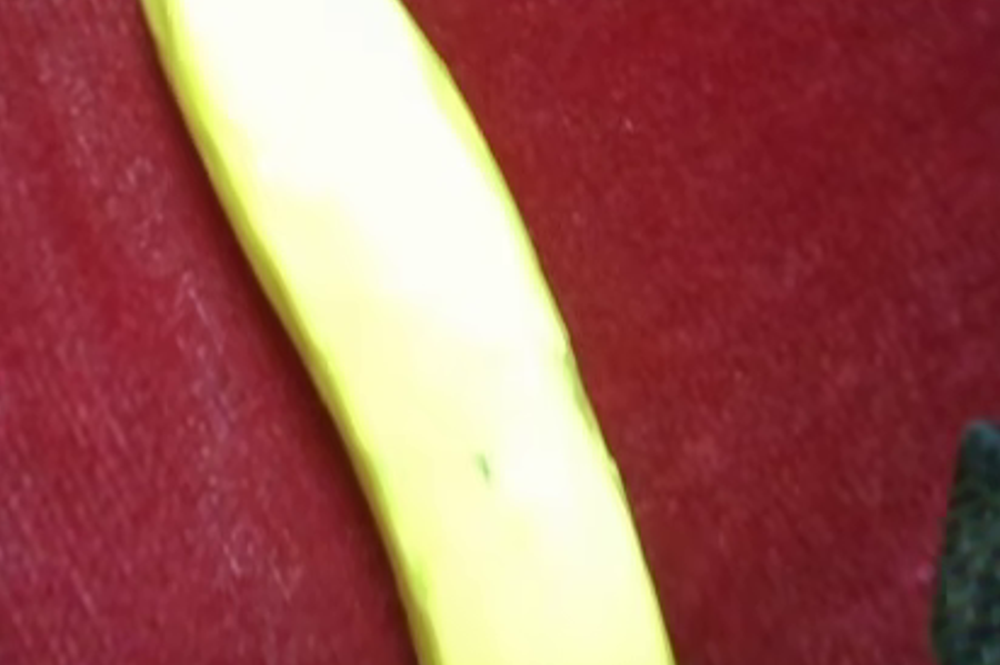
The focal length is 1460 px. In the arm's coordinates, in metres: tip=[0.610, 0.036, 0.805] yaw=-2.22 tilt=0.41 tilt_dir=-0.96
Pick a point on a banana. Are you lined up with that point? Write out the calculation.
Banana: at (375, 290)
Going straight down, the gripper lands at: (273, 395)
Offset right in the picture ~ 0.008 m
Offset up in the picture ~ 0.017 m
Picture right, in the arm's axes = (cos(yaw), sin(yaw)) = (cos(-2.22), sin(-2.22)) = (-0.605, -0.797)
Picture up, in the arm's axes = (-sin(yaw), cos(yaw)) = (0.797, -0.605)
Move = offset right * picture right + offset up * picture up = 0.008 * (-0.605, -0.797) + 0.017 * (0.797, -0.605) = (0.009, -0.017) m
Target = tip + move = (0.610, 0.036) + (0.009, -0.017) = (0.619, 0.019) m
Distance to move = sqrt(0.009**2 + (-0.017)**2) = 0.019 m
Lined up (within 0.02 m)? 0.019 < 0.02, so yes
